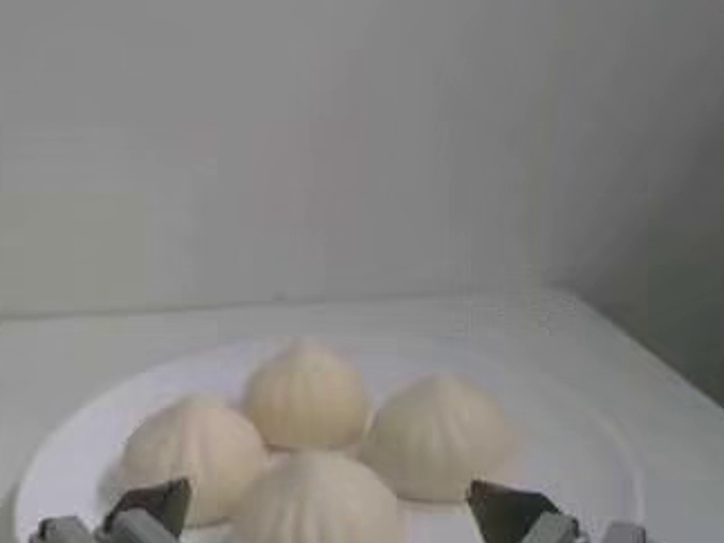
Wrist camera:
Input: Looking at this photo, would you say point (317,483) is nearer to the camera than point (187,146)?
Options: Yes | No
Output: Yes
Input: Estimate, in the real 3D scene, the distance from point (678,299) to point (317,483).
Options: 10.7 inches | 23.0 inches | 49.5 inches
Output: 23.0 inches
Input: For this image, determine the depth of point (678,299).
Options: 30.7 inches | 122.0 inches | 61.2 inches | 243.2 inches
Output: 30.7 inches
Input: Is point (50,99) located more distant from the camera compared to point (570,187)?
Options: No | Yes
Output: No
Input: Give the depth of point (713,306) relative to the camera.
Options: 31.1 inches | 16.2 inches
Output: 31.1 inches
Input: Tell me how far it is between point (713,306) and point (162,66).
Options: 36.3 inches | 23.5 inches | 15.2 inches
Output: 23.5 inches
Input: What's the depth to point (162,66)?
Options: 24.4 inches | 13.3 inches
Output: 24.4 inches
